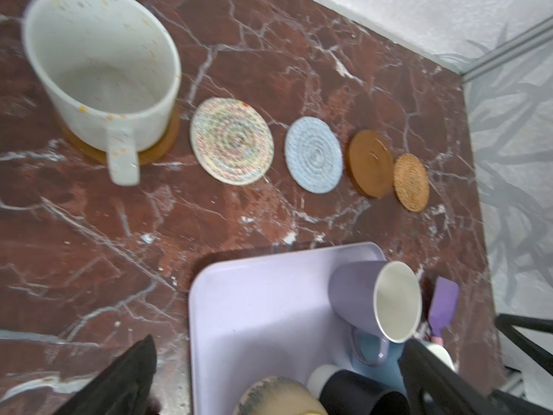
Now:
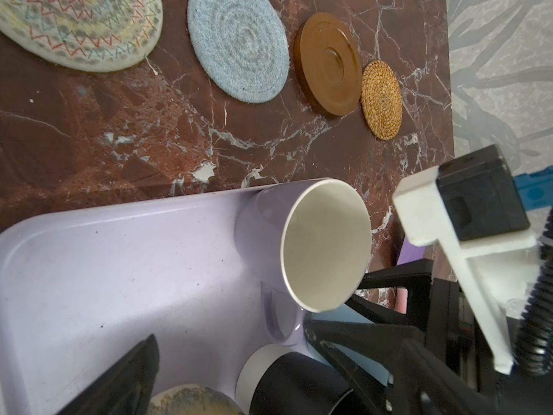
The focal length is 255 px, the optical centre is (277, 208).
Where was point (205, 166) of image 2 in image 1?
[290, 234]
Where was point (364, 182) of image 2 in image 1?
[398, 245]
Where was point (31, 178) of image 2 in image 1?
[209, 242]
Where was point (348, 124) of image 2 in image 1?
[384, 201]
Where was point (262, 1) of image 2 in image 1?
[326, 131]
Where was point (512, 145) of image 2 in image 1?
[538, 214]
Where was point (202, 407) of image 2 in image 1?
[295, 385]
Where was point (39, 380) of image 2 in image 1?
[205, 356]
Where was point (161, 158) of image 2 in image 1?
[267, 230]
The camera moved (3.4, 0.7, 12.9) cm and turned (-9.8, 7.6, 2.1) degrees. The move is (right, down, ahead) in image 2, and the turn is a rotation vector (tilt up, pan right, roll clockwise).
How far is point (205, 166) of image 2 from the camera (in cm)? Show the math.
Match in image 1: (290, 234)
Lens distortion: small
With the camera's turn undone = (290, 234) rotated by (9.8, -7.6, -2.1) degrees = (256, 190)
Shift in x = 256 − 205 = 51 px
Pixels from centre = 256 − 277 = -21 px
Depth = (focal length × move right − pixels from centre × move ahead) / shift = (255 × 3.4 − (-21) × 12.9) / 51 = (867 − (-270.9)) / 51 = 1137.9 / 51 = 22.3 cm
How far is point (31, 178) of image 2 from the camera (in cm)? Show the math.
Match in image 1: (209, 242)
Lens distortion: small
With the camera's turn undone = (209, 242) rotated by (9.8, -7.6, -2.1) degrees = (173, 202)
Shift in x = 173 − 31 = 142 px
Pixels from centre = 173 − 277 = -104 px
Depth = (focal length × move right − pixels from centre × move ahead) / shift = (255 × 3.4 − (-104) × 12.9) / 142 = (867 − (-1341.6)) / 142 = 2208.6 / 142 = 15.6 cm
